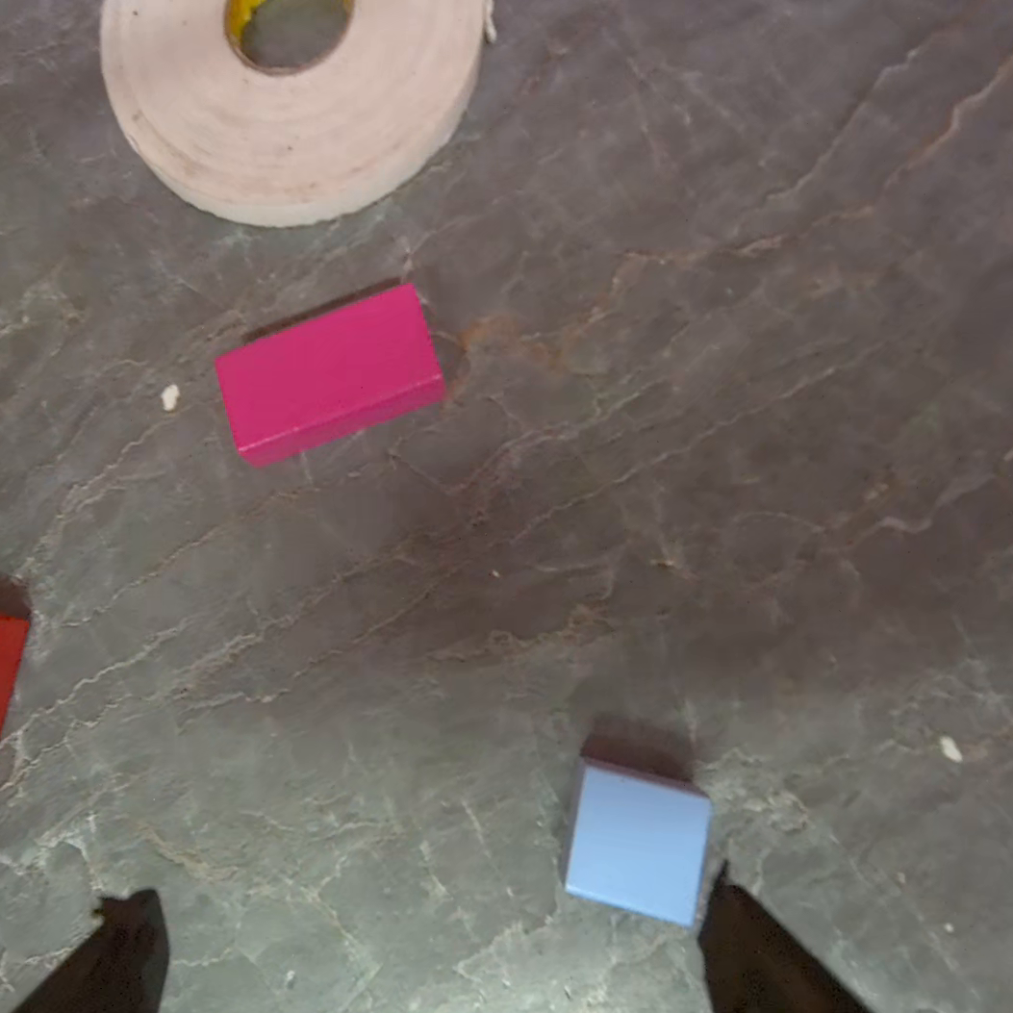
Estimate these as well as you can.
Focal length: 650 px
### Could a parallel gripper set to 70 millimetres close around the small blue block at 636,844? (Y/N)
Y

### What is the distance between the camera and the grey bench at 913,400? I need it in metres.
0.175 metres

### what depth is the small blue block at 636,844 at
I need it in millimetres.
155 millimetres

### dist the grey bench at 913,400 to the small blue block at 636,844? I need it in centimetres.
13.3 centimetres

